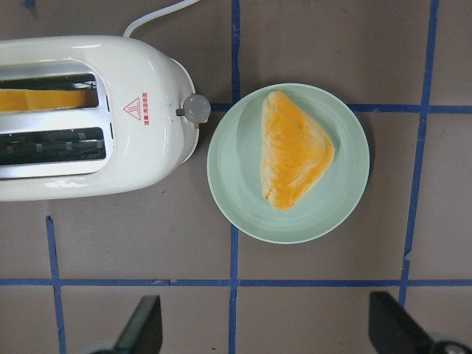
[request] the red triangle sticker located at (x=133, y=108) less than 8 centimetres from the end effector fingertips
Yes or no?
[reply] no
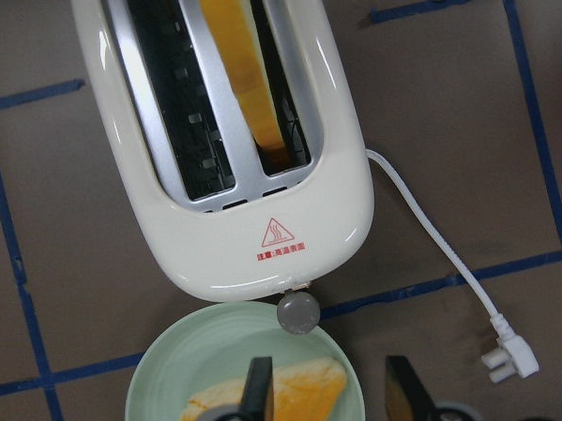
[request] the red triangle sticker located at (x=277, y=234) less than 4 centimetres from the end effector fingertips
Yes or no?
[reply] no
